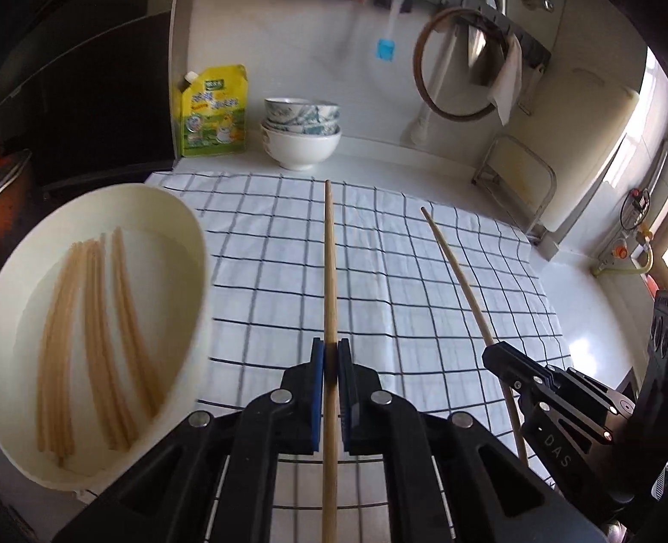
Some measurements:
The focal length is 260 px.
> I'm trying to tell which is farther from the camera, the surface at [258, 363] or the surface at [174, 183]. Use a full sentence.
Between the surface at [258, 363] and the surface at [174, 183], the one lying at greater depth is the surface at [174, 183].
> Depth-wise, the surface at [174, 319] or the surface at [381, 494]: which comes first? Use a full sentence.
When the surface at [174, 319] and the surface at [381, 494] are compared by distance to the camera, the closer is the surface at [381, 494].
> Need to know the nearer one: the surface at [401, 329] or the surface at [146, 148]. Use a full sentence.
Looking at the surface at [401, 329] and the surface at [146, 148], the camera sits closer to the surface at [401, 329].
> Compute the depth of the surface at [359, 88] in camera coordinates. [cm] Use a full sentence.
The z-distance from the camera to the surface at [359, 88] is 40.2 centimetres.
> How far do you reckon the surface at [381, 494] is from the surface at [174, 183]? [cm] Use a full sentence.
A string stretched from the surface at [381, 494] to the surface at [174, 183] would measure 44.8 centimetres.
> The surface at [401, 329] is how far from the surface at [146, 148]? [cm] Use a full sentence.
The Euclidean distance from the surface at [146, 148] to the surface at [401, 329] measures 49.8 centimetres.
